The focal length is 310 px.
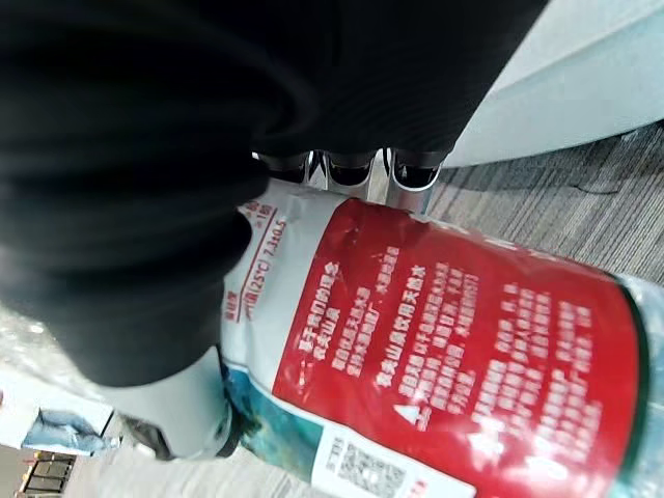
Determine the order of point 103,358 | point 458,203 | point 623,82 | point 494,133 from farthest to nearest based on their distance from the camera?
1. point 458,203
2. point 494,133
3. point 623,82
4. point 103,358

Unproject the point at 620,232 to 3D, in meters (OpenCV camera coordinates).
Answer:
(0.390, -0.037, 0.406)

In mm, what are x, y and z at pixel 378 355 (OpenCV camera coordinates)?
(13, 22, 74)

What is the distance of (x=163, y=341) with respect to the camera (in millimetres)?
62

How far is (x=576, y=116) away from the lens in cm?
32.0

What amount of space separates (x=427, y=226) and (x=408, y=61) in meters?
0.05

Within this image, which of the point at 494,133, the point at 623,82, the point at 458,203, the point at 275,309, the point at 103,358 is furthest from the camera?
the point at 458,203

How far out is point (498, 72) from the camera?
0.06 metres

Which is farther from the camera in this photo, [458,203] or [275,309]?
[458,203]

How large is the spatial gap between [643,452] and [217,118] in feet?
0.34

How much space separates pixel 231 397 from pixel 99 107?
2.81 inches

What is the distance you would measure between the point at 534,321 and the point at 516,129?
0.37 m

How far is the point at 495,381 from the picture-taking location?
0.230ft

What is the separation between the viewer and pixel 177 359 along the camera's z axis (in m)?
0.07

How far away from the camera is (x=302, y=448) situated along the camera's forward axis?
3.08 inches

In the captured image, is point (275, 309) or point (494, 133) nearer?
point (275, 309)

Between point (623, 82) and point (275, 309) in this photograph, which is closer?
point (275, 309)

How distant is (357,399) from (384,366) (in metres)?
0.01

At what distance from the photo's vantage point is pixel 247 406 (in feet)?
0.27

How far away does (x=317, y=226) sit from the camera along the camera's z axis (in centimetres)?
8.8

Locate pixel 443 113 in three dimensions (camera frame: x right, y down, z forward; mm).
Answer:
(26, -32, 68)

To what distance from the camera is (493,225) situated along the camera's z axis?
560 mm
